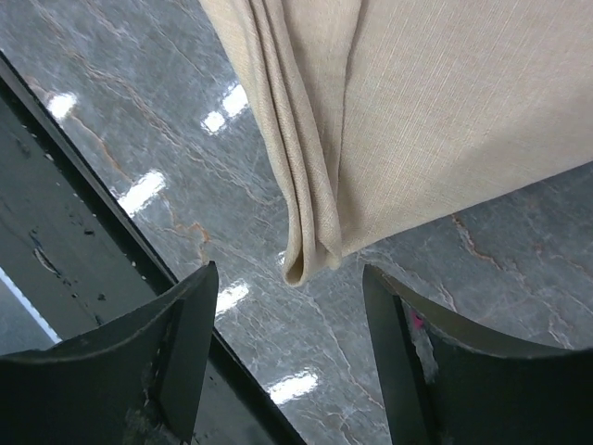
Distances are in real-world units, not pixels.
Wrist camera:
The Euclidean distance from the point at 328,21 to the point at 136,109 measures 11.9 centimeters.
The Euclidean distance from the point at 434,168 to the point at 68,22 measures 21.7 centimeters.
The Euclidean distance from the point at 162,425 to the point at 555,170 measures 17.3 centimeters.
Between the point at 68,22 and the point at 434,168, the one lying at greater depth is the point at 68,22.
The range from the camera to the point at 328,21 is 16.4 centimeters.
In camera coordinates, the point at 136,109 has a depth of 21.0 centimeters.
